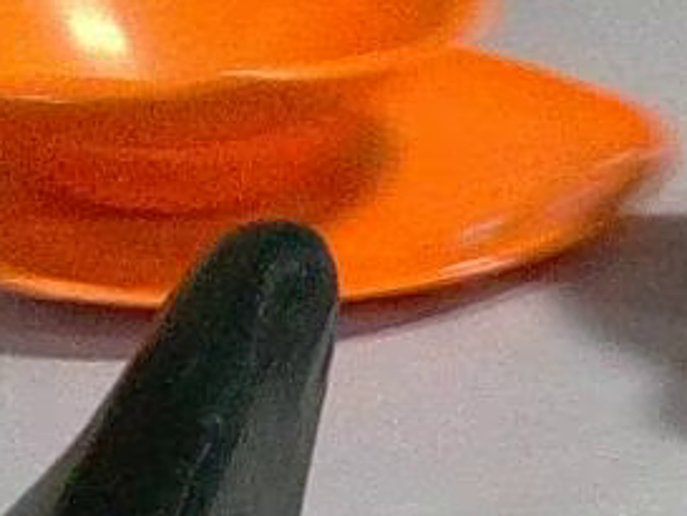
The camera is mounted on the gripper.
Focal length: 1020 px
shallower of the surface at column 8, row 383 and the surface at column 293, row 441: the surface at column 293, row 441
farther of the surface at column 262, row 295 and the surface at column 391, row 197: the surface at column 391, row 197
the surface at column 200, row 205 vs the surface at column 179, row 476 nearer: the surface at column 179, row 476
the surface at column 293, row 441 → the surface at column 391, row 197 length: 225 millimetres
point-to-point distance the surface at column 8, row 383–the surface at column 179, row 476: 178 millimetres
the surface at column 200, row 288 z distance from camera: 84 millimetres
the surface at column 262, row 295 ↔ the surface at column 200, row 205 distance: 205 millimetres
